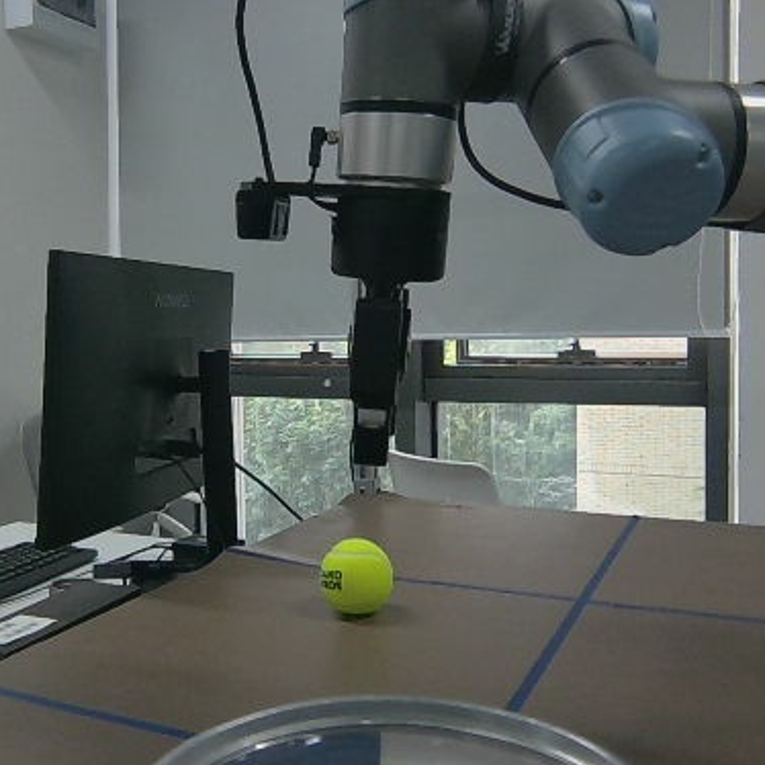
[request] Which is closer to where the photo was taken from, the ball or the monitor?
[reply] The ball
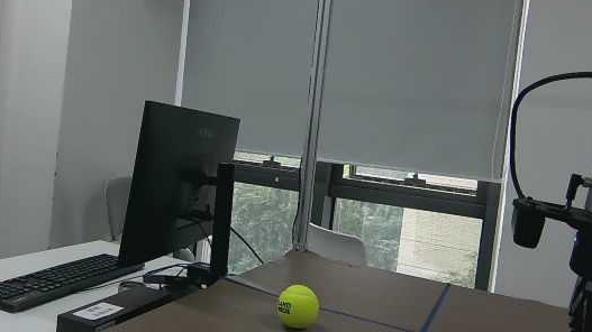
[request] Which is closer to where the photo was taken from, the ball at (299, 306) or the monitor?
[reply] The ball
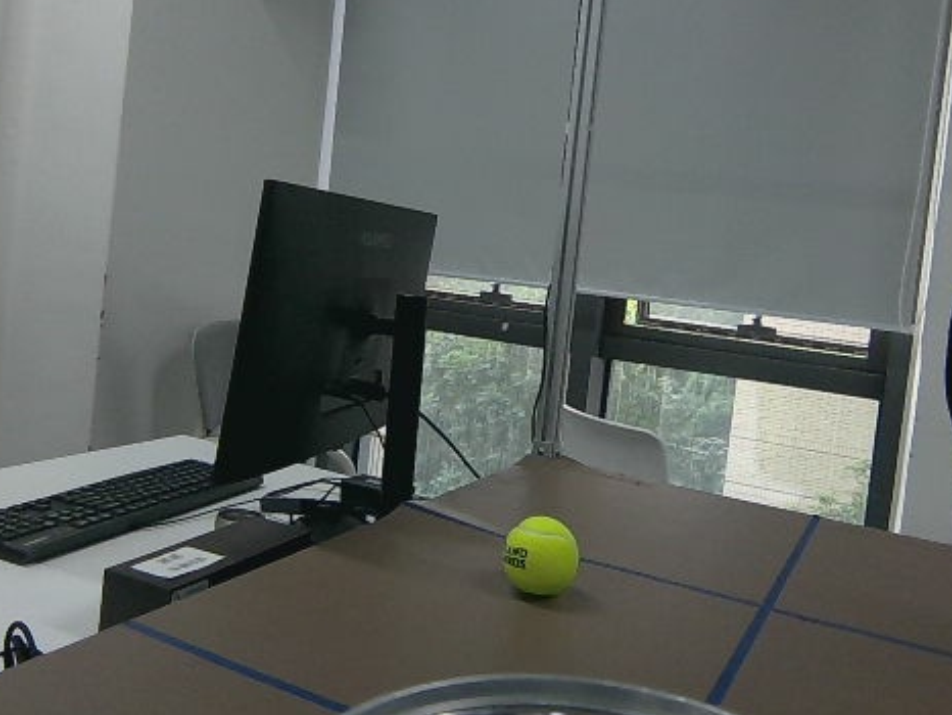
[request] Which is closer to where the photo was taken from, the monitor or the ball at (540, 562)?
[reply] The ball
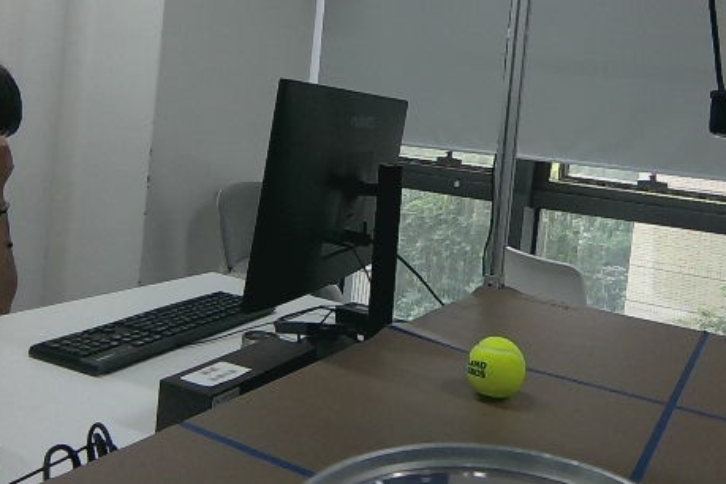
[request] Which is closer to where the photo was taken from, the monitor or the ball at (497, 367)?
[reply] The ball
